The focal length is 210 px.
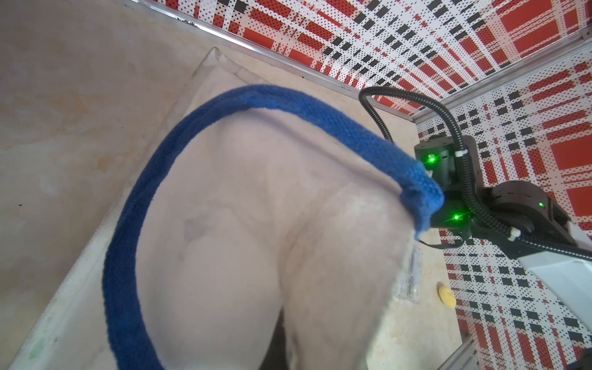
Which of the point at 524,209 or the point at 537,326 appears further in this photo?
the point at 537,326

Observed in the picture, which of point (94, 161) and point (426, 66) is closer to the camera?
point (94, 161)

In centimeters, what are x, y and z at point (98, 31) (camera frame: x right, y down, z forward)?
(-28.4, -20.1, 29.4)

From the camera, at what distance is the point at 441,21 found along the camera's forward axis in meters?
0.464

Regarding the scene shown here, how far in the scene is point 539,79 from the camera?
58.4cm

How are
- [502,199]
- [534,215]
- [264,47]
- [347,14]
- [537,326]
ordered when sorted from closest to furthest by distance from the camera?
1. [534,215]
2. [502,199]
3. [347,14]
4. [264,47]
5. [537,326]

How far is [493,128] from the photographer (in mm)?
667

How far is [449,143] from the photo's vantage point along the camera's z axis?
0.270 m

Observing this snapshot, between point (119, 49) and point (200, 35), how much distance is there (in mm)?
137

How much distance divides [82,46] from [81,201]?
19.9cm

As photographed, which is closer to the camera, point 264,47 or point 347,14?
point 347,14

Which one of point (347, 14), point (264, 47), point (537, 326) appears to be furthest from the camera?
point (537, 326)

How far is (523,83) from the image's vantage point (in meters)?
0.611

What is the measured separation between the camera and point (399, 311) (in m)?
0.517

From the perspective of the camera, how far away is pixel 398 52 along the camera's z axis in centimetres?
54.4

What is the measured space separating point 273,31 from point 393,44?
0.301 m

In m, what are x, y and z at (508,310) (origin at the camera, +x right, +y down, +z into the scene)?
(0.648, 0.369, 0.632)

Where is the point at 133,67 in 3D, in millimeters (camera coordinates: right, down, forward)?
(-245, -161, 309)

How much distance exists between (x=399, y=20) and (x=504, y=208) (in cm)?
41.7

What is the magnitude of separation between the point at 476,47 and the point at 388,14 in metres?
0.289

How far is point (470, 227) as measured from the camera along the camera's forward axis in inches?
10.85

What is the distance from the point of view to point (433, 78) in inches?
25.51

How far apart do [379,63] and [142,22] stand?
542 mm
